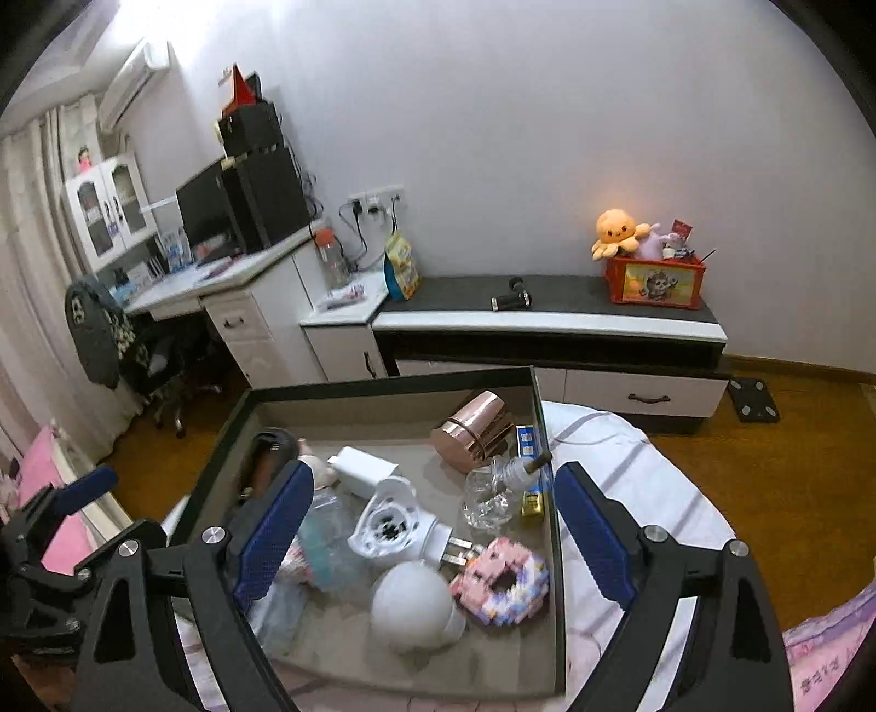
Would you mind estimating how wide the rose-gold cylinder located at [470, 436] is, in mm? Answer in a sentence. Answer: Measured across, the rose-gold cylinder located at [470, 436] comes to 40mm.
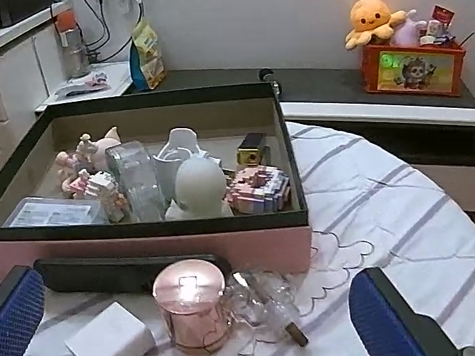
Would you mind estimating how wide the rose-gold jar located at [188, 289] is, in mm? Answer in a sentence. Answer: Measured across, the rose-gold jar located at [188, 289] comes to 38mm.
